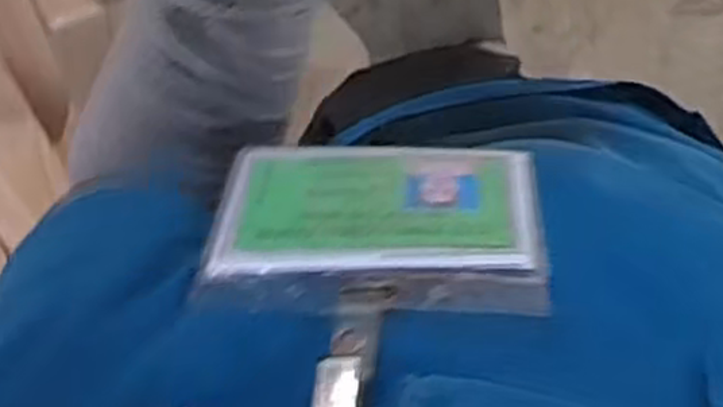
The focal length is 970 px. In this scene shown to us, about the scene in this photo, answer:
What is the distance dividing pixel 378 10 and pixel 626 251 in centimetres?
115.1

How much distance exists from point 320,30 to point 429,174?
43.92 inches

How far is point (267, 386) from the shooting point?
24.0cm

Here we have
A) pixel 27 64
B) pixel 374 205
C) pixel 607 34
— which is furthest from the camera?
pixel 607 34

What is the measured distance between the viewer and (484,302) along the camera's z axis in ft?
0.877

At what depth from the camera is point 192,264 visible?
28.7 cm

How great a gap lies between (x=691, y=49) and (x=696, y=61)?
2.0cm

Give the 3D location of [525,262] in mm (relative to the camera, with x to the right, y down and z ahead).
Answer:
(48, 17, 280)

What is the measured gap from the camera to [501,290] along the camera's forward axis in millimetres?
271

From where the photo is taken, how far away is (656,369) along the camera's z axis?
267 millimetres

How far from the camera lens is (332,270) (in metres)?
0.280

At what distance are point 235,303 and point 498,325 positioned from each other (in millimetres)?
73

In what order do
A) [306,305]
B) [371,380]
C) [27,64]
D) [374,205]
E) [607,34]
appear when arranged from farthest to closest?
[607,34] → [27,64] → [374,205] → [306,305] → [371,380]

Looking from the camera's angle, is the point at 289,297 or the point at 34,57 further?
the point at 34,57

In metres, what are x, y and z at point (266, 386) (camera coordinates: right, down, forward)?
(-0.023, 0.045, 0.240)

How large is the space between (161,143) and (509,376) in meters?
0.187

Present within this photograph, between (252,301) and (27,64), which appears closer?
(252,301)

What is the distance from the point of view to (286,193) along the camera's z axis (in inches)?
12.33

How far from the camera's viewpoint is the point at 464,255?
0.282 m

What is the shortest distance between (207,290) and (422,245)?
0.063 m

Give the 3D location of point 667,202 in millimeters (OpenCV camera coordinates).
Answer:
(106, 0, 332)

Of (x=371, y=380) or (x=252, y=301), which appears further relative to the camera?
(x=252, y=301)

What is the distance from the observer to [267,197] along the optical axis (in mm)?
311
